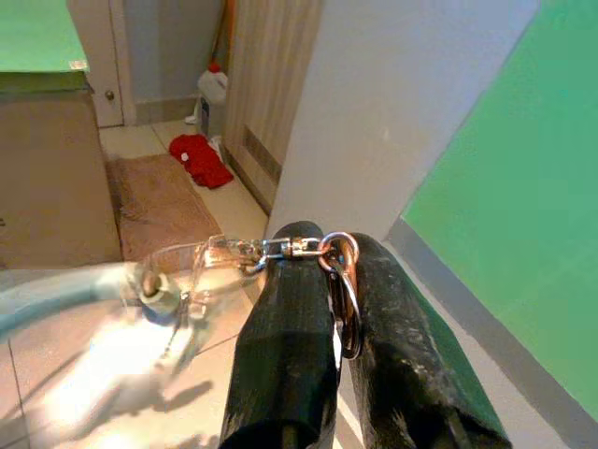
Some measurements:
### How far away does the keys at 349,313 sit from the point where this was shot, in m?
0.073 m.

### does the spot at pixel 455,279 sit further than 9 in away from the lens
Yep.

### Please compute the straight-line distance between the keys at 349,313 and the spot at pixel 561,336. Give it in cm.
36.3 cm.

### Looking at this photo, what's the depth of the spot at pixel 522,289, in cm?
35.6 cm.

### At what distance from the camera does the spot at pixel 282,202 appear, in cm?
76.2 cm.

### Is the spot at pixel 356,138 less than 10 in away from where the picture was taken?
Nope.

